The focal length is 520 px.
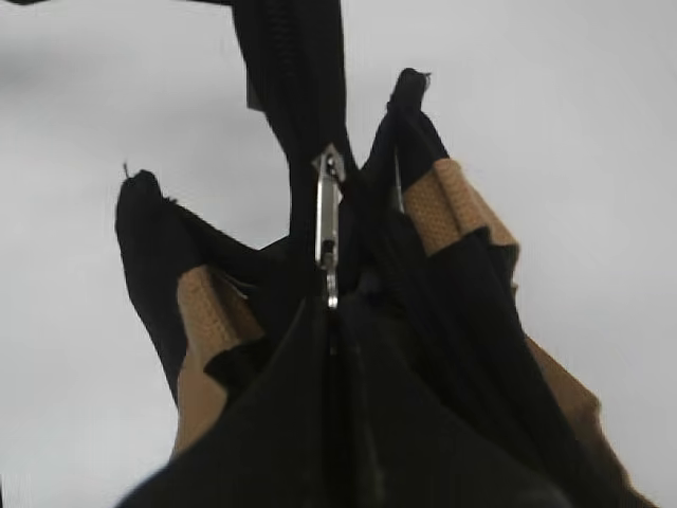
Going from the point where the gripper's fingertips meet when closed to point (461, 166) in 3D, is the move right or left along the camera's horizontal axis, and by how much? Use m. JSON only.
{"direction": "right", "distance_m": 0.093}

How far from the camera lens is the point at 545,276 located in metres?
0.365

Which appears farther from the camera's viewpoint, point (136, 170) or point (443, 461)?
point (136, 170)

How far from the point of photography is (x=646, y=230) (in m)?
0.383

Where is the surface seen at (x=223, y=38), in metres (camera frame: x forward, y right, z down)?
(0.422, -0.095, -0.158)

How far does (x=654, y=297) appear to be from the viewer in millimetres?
364

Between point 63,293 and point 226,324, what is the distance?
22.3 cm

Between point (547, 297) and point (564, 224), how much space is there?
59 millimetres

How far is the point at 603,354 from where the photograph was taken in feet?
1.140

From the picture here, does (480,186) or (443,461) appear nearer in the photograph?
(443,461)

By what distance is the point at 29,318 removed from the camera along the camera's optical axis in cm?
33.4

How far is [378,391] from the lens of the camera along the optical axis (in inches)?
3.20

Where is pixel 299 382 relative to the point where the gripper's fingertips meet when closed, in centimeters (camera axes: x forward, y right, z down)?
(-3.8, -0.5, -0.2)

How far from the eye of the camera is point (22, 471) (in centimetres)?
30.0

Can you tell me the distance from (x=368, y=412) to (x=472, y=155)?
1.139 feet

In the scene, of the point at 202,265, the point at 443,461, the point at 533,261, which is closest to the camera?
the point at 443,461

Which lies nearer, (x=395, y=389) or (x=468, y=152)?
(x=395, y=389)

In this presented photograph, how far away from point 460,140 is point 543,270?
0.378 ft

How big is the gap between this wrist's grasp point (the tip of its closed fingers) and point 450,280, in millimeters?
78

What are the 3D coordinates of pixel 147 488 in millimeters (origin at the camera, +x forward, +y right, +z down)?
(57, -21, 28)

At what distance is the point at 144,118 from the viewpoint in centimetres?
39.2

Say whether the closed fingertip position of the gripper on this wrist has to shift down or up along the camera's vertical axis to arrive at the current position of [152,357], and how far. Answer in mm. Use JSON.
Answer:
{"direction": "down", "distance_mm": 51}

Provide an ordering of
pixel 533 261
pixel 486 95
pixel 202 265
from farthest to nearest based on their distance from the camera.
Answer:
pixel 486 95 > pixel 533 261 > pixel 202 265

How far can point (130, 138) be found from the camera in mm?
385

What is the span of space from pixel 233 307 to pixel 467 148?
275mm

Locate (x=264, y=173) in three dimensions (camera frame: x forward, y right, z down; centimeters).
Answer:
(38.0, -5.6, -4.5)

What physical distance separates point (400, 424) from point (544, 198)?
1.150ft
